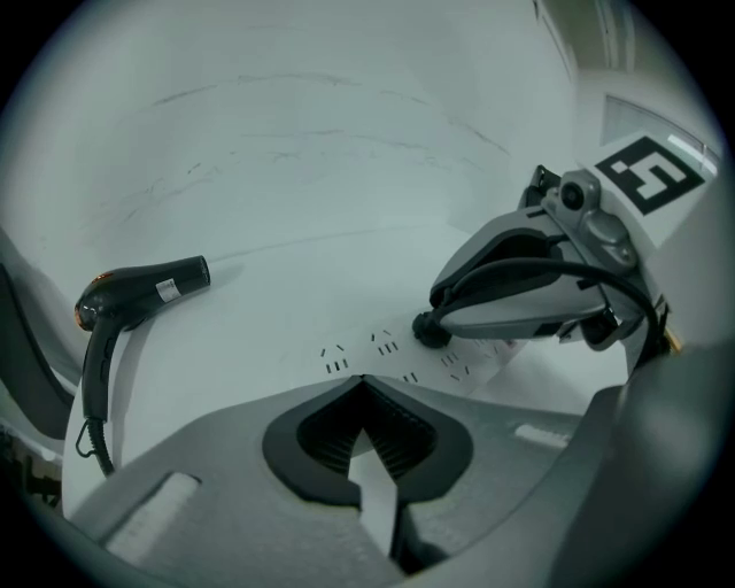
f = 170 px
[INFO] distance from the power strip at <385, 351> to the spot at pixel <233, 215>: 33.3 cm
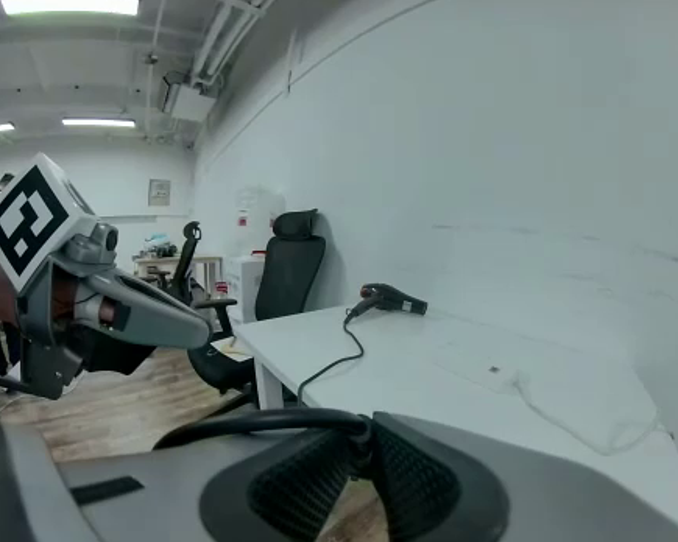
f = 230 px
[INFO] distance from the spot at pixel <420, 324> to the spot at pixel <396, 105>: 91.8 cm
